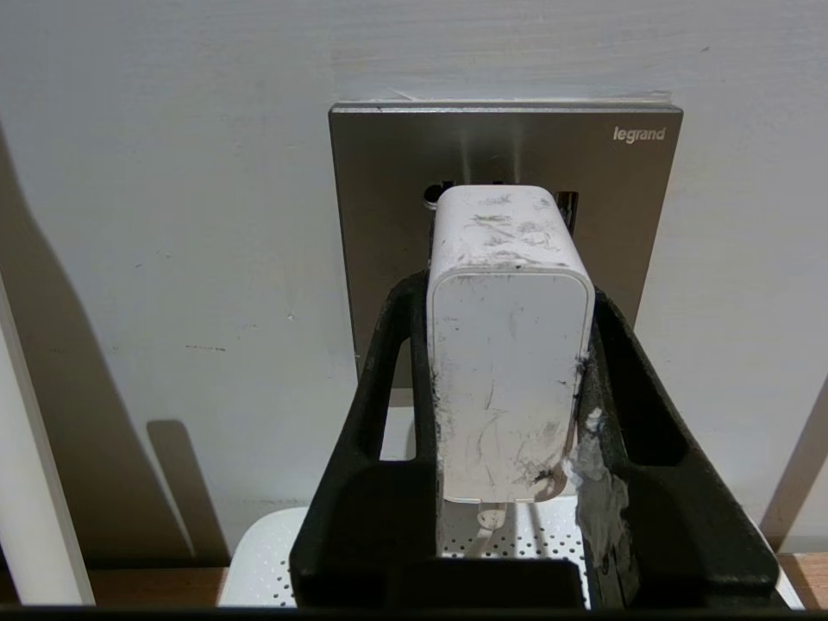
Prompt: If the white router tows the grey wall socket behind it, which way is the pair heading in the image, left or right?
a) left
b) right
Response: a) left

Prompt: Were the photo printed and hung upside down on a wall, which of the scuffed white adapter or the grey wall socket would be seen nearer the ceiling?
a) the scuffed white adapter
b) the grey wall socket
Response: a) the scuffed white adapter

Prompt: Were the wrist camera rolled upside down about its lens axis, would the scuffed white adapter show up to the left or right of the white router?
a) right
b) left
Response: b) left

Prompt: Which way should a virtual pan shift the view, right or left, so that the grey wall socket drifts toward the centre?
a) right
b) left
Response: a) right

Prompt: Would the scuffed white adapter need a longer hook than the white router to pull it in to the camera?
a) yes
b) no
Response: b) no

